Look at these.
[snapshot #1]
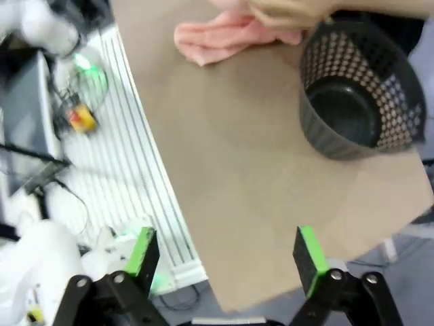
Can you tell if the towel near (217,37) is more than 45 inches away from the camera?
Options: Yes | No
No
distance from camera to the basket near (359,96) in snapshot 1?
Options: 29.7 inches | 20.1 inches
20.1 inches
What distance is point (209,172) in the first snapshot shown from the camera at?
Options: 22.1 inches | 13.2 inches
22.1 inches
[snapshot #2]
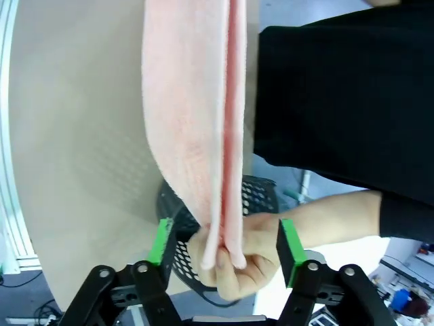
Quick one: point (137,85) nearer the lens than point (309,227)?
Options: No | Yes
No
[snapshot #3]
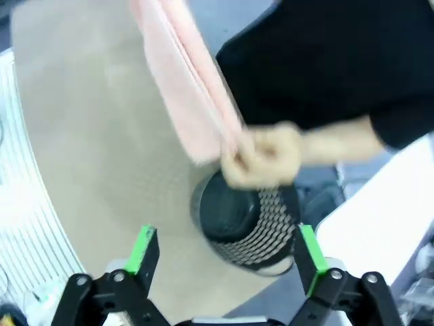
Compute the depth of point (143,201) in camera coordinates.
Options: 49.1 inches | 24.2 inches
24.2 inches
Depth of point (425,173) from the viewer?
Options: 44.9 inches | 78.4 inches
44.9 inches
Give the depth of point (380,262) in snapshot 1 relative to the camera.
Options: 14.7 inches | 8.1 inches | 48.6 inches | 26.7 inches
48.6 inches
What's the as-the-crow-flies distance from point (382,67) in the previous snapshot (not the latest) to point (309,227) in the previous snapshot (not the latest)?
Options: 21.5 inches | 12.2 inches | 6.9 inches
12.2 inches
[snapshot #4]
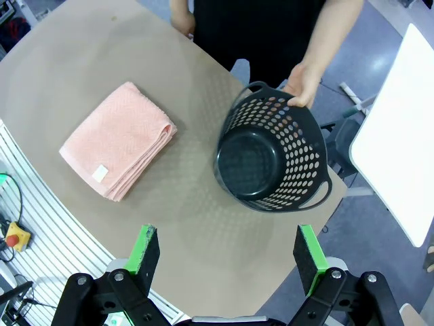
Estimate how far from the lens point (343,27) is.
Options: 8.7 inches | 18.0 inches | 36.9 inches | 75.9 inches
18.0 inches
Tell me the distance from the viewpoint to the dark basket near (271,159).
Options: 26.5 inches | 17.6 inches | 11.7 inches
26.5 inches
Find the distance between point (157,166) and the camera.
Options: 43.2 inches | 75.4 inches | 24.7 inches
24.7 inches
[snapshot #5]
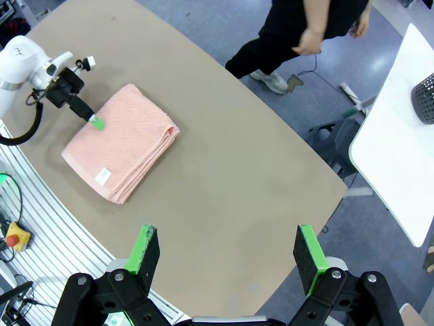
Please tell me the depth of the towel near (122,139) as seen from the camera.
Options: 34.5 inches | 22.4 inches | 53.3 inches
22.4 inches
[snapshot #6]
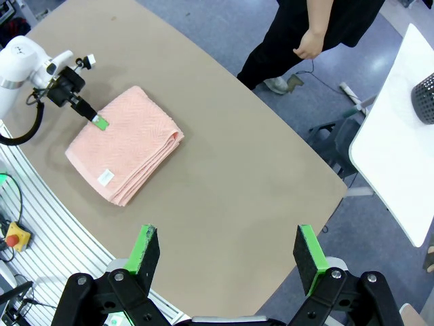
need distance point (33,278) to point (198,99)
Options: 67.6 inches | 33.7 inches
33.7 inches
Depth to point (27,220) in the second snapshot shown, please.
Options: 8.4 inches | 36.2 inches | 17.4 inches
17.4 inches
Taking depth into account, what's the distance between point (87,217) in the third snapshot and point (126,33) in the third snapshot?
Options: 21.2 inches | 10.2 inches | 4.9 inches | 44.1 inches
21.2 inches
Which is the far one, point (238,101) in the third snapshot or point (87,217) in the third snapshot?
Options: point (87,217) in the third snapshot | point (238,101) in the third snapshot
point (238,101) in the third snapshot
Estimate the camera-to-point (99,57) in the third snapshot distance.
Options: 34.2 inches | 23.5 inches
23.5 inches
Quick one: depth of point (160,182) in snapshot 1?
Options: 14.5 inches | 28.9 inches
28.9 inches
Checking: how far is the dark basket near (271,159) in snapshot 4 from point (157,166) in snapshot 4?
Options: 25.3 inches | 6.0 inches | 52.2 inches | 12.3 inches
12.3 inches
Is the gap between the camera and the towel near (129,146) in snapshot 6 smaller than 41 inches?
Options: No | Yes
Yes
